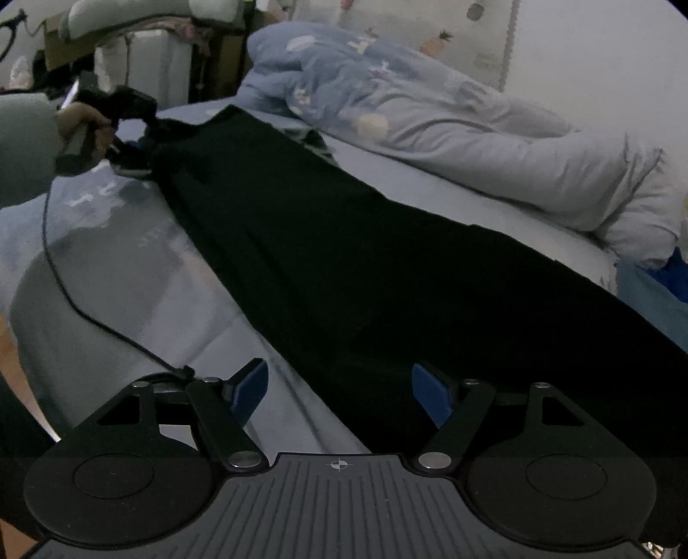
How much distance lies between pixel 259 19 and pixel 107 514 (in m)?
1.718

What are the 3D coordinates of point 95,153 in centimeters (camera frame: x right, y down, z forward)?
(-30.9, -17.3, 29.7)

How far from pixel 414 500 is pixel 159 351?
25.3 cm

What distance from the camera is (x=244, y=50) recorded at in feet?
3.760

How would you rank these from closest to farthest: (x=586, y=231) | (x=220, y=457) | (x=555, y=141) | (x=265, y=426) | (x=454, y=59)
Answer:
(x=220, y=457), (x=265, y=426), (x=555, y=141), (x=586, y=231), (x=454, y=59)

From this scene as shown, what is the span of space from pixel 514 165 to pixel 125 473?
2.514 ft

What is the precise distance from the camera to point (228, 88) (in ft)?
4.009

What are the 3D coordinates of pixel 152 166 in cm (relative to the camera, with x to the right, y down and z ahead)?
(-29.3, -19.2, 41.8)

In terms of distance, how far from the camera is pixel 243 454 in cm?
5.7

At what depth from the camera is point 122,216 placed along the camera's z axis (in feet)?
1.179

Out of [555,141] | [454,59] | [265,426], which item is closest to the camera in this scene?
[265,426]

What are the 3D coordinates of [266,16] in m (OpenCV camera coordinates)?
(-0.350, -1.314, 1.115)

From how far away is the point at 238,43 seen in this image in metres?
1.093

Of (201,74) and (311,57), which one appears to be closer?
(311,57)

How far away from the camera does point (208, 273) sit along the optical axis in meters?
0.312

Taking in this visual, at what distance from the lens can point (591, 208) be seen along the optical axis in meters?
0.625

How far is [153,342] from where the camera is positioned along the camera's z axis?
0.242 meters

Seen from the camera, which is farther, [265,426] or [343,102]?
[343,102]

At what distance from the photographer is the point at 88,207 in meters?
0.361

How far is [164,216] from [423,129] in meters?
0.570

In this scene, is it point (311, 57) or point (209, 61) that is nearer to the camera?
point (311, 57)

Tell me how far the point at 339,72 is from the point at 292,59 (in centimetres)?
17.1
